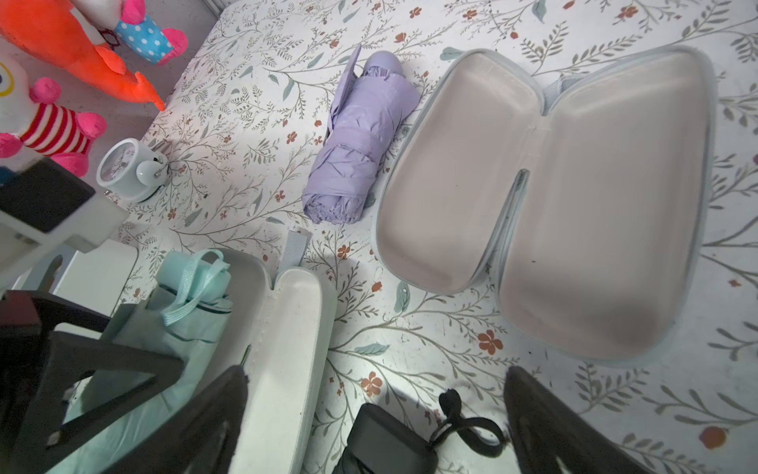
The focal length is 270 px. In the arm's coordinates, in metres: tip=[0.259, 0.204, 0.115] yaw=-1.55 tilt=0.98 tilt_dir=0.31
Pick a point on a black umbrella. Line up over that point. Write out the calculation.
Black umbrella: pixel (385, 443)
Spot straight below the gripper: (436, 379)
Offset right in the picture: about -0.029 m
Offset up in the picture: about -0.031 m
Picture right, in the arm's axes = (cos(yaw), sin(yaw)) = (cos(-1.55), sin(-1.55)) = (0.021, -1.000)
Picture up, in the arm's axes = (-sin(yaw), cos(yaw)) = (1.000, 0.021)
Move = offset right * picture right + offset up * picture up = -0.029 * (0.021, -1.000) + (-0.031) * (1.000, 0.021) = (-0.032, 0.028) m
New position = tip + move = (0.259, 0.204) + (-0.032, 0.028) = (0.227, 0.232) m
Length of the move = sqrt((-0.032)^2 + 0.028^2) = 0.043 m
Already lined up (within 0.02 m)? 0.043 >= 0.02, so no
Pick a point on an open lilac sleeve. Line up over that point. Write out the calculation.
Open lilac sleeve: pixel (574, 205)
Spot straight below the gripper: (436, 379)
Offset right in the picture: about 0.107 m
Offset up in the picture: about 0.103 m
Picture right, in the arm's axes = (cos(yaw), sin(yaw)) = (cos(-1.55), sin(-1.55)) = (0.021, -1.000)
Picture up, in the arm's axes = (-sin(yaw), cos(yaw)) = (1.000, 0.021)
Move = offset right * picture right + offset up * picture up = 0.107 * (0.021, -1.000) + 0.103 * (1.000, 0.021) = (0.105, -0.105) m
New position = tip + move = (0.259, 0.204) + (0.105, -0.105) = (0.364, 0.099) m
Length of the move = sqrt(0.105^2 + (-0.105)^2) = 0.148 m
Already lined up (within 0.02 m)? 0.148 >= 0.02, so no
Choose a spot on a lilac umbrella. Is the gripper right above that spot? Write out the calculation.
Lilac umbrella: pixel (356, 143)
Spot straight below the gripper: (436, 379)
Offset right in the picture: about -0.043 m
Offset up in the picture: about 0.170 m
Picture right, in the arm's axes = (cos(yaw), sin(yaw)) = (cos(-1.55), sin(-1.55)) = (0.021, -1.000)
Picture up, in the arm's axes = (-sin(yaw), cos(yaw)) = (1.000, 0.021)
Move = offset right * picture right + offset up * picture up = -0.043 * (0.021, -1.000) + 0.170 * (1.000, 0.021) = (0.169, 0.047) m
New position = tip + move = (0.259, 0.204) + (0.169, 0.047) = (0.428, 0.251) m
Length of the move = sqrt(0.169^2 + 0.047^2) = 0.175 m
Lined up (within 0.02 m)? 0.175 >= 0.02, so no
